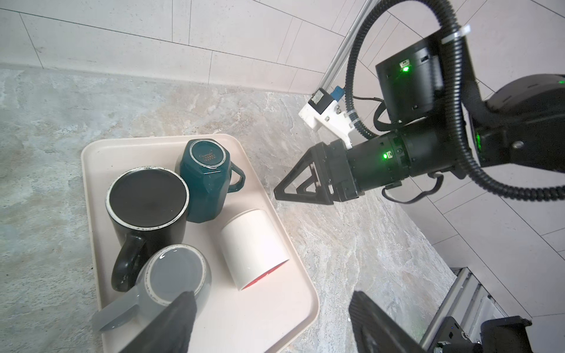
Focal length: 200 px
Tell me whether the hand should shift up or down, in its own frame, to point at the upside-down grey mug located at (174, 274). It's down in the gripper's frame.
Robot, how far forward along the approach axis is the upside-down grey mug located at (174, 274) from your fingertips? About 6.1 centimetres along the axis.
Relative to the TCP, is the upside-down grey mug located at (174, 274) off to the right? no
